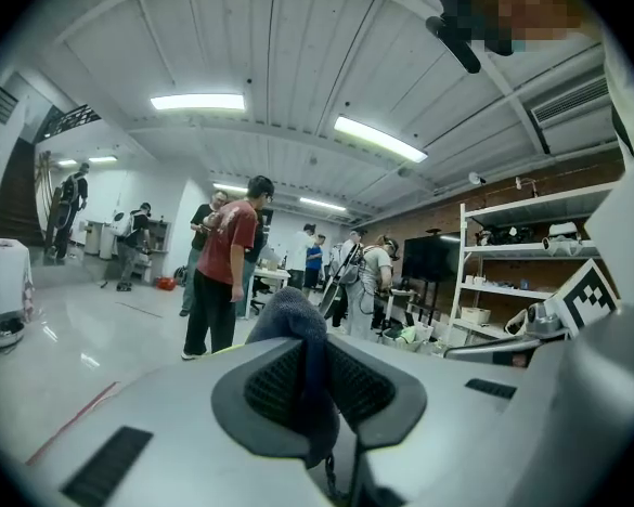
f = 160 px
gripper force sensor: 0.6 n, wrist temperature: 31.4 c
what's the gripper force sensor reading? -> 0.6 n
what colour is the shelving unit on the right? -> the shelving unit is white.
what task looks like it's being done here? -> it looks like the gripper is holding or picking up a dark, soft-looking item, though the exact goal isn't clear.
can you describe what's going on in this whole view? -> it's a wide fisheye view of a bright indoor workspace with a white ceiling, long lights and a glossy pale floor. several people are standing around, some near tables in the middle and a couple off to the left by the stairs. on the right there's a white shelving unit against a brick wall, and the gripper fills the bottom of the frame, with something dark and fuzzy between its jaws.
the point at x=423, y=243 or the red shirt @ x=228, y=268 nearer to camera
Answer in a sentence. -> When the point at x=423, y=243 and the red shirt @ x=228, y=268 are compared by distance to the camera, the closer is the red shirt @ x=228, y=268.
